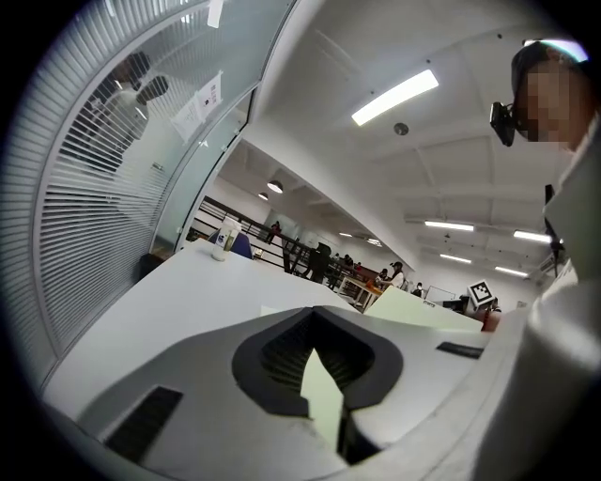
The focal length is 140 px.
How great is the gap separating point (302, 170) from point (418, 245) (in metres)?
5.702

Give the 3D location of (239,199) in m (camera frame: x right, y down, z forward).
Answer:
(-2.397, -1.346, 4.614)

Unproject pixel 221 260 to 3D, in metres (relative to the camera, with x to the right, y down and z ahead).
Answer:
(-0.387, 0.103, 0.569)

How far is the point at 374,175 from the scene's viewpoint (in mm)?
3351

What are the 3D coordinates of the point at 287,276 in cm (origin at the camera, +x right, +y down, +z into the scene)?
(-13.2, 25.6, 90.3)

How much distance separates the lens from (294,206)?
492.6 cm

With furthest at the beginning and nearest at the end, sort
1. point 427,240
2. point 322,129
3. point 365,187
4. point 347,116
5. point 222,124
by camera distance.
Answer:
point 427,240 > point 365,187 > point 322,129 > point 347,116 > point 222,124

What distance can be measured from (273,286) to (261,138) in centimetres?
243.1

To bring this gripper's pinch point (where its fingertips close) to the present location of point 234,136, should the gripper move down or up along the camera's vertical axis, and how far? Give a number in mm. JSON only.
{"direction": "up", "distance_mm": 1540}

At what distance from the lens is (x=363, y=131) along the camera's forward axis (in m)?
2.324

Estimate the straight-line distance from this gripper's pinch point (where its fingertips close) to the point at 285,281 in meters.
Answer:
0.726

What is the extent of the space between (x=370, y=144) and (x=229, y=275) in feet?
11.075

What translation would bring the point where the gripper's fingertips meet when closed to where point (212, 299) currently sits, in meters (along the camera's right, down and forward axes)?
(-0.258, 0.108, 0.204)

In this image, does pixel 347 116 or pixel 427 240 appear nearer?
pixel 347 116

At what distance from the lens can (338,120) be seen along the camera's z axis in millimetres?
2259

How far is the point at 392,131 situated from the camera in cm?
203.5

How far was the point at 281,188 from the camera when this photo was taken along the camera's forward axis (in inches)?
147.78

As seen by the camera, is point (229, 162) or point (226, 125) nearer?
point (226, 125)

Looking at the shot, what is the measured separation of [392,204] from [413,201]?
632 millimetres

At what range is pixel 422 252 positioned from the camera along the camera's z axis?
16.956 ft

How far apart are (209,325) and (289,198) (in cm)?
488.5

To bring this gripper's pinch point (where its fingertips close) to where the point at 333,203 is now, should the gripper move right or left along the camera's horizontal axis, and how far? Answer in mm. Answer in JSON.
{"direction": "right", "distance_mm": 553}

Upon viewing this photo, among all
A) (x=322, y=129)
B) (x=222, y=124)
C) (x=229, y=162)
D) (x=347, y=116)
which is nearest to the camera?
(x=222, y=124)

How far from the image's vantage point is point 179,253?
409 millimetres

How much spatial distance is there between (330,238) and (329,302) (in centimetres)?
461.8

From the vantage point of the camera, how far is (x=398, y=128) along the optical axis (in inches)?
50.50

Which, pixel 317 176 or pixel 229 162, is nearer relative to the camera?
pixel 317 176
